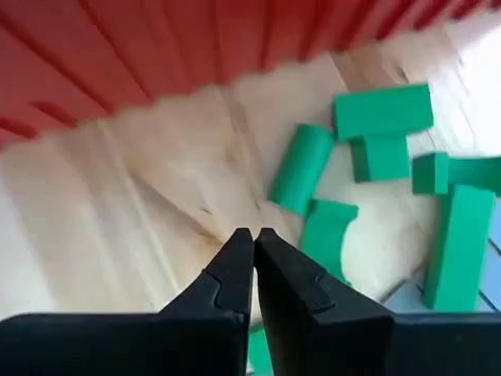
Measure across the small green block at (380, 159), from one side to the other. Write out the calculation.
Real size ~ 3.1 cm
Edges: (378, 136), (382, 181)
Size in the image = sqrt((382 - 378)**2 + (181 - 136)**2) = 45 px
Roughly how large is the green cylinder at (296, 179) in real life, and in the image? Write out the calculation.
Real size ~ 6.3 cm
Edges: (284, 208), (318, 127)
Size in the image = sqrt((318 - 284)**2 + (208 - 127)**2) = 88 px
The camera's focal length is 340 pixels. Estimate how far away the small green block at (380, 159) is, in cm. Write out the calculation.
Depth = focal length * real size / size in the image = 340 * 3.1 / 45 = 23.4 cm
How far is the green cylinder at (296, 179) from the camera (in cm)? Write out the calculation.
Depth = focal length * real size / size in the image = 340 * 6.3 / 88 = 24.3 cm
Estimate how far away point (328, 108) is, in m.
0.263
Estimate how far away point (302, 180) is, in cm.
24.0
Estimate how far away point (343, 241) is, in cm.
25.5
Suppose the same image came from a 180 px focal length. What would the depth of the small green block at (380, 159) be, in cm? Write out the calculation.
Depth = focal length * real size / size in the image = 180 * 3.1 / 45 = 12.4 cm
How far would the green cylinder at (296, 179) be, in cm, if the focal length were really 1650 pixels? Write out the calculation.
Depth = focal length * real size / size in the image = 1650 * 6.3 / 88 = 118.1 cm
